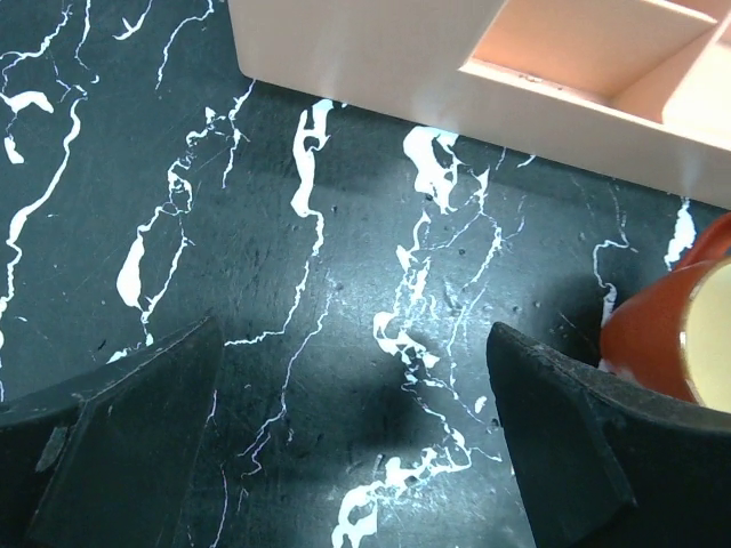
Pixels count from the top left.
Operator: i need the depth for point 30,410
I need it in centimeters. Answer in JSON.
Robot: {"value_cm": 7.5}
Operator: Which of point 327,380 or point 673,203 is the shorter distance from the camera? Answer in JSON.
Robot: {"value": "point 327,380"}
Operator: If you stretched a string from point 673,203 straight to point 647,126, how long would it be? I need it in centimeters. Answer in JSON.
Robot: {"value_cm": 6.6}
